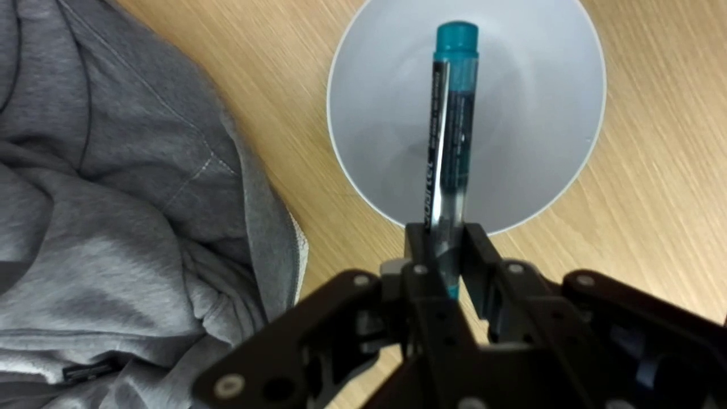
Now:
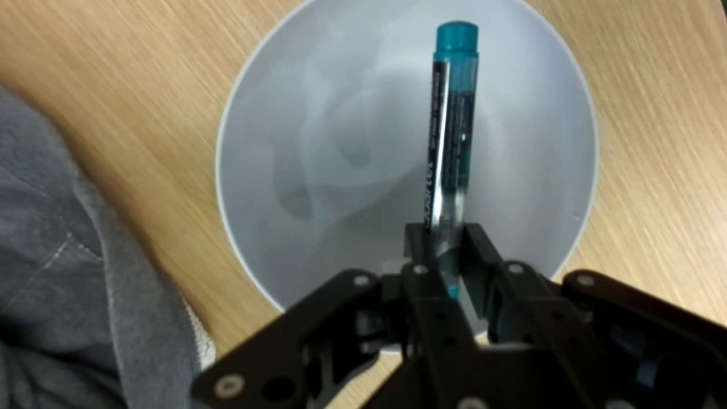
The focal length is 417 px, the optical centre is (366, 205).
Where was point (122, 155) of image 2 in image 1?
[245, 97]
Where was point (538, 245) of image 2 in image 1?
[558, 164]
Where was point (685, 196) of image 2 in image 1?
[689, 136]
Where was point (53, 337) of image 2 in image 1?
[196, 232]
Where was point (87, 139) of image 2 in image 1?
[221, 85]
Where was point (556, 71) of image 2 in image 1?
[575, 27]
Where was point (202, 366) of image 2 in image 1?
[299, 257]
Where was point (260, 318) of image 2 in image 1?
[340, 226]
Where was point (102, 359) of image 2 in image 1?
[228, 250]
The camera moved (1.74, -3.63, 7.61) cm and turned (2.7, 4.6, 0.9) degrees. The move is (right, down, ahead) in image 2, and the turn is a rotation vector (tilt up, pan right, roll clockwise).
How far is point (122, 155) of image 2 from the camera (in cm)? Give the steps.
Same point in image 1: (245, 97)
Lens distortion: small
With the camera's turn undone = (245, 97) rotated by (-2.7, -4.6, -0.9) degrees = (208, 117)
Disparity in x = 208 - 122 = 86 px
Pixels from centre = 208 - 366 = -158 px
Depth = (focal length · move right - pixels from centre · move ahead) / disparity = (417 · 1.74 - (-158) · 7.61) / 86 = (725.58 - (-1202.38)) / 86 = 1927.96 / 86 = 22.4 cm
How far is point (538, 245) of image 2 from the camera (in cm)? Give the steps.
Same point in image 1: (558, 164)
Lens distortion: small
With the camera's turn undone = (558, 164) rotated by (-2.7, -4.6, -0.9) degrees = (518, 182)
Disparity in y = 182 - 245 = -63 px
Pixels from centre = 182 - 205 = -23 px
Depth = (focal length · move down - pixels from centre · move ahead) / disparity = (417 · (-3.63) - (-23) · 7.61) / (-63) = (-1513.71 - (-175.03)) / (-63) = -1338.68 / (-63) = 21.2 cm
